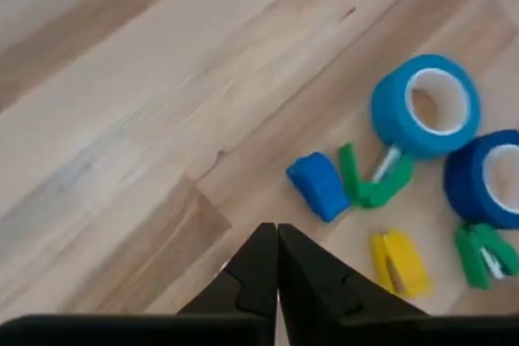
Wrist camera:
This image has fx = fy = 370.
Along the gripper's forward direction, how far do the fingertips have left to the tape roll seen at (497, 176) (inches)? Round it.
5 in
how far forward must the claw go to be level with the green clip seen at (477, 237)
Use inches. Round it.
4 in
Which way must you shift to be aligned with the green clip seen at (477, 237): left or right?
right
In which direction and by how much should the end effector translate sideways to align with the tape roll seen at (497, 176) (inches)? Round it.
6 in to the right
